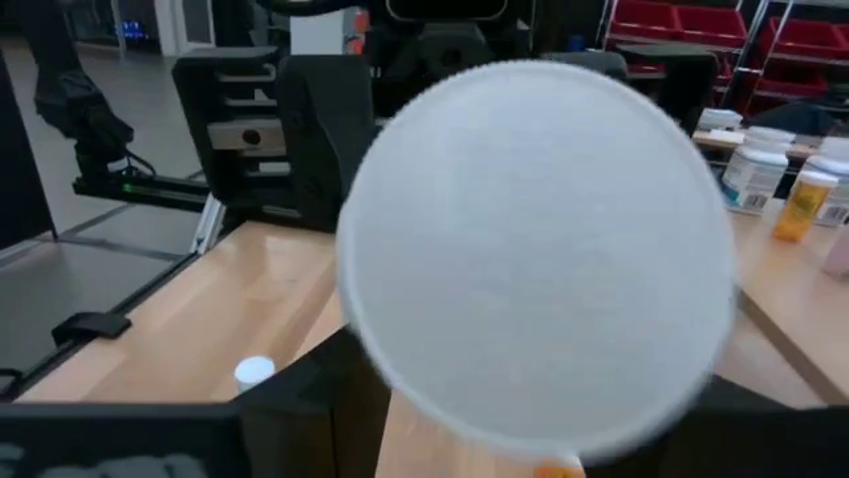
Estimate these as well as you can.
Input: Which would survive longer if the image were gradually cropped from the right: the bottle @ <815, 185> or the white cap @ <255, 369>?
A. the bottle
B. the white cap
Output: B. the white cap
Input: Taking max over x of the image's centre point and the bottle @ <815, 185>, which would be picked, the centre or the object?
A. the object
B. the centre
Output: A. the object
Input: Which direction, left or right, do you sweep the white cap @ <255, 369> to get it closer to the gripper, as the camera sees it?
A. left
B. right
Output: B. right
